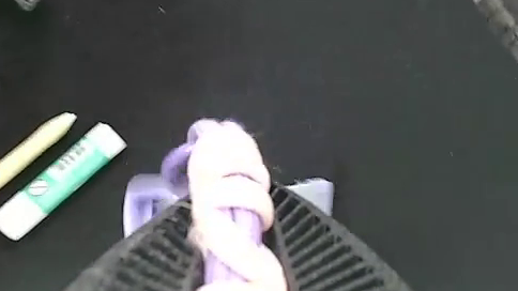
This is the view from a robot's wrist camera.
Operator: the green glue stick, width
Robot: Roughly 0.8 inches.
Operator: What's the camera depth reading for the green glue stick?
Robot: Estimated at 11.8 inches.
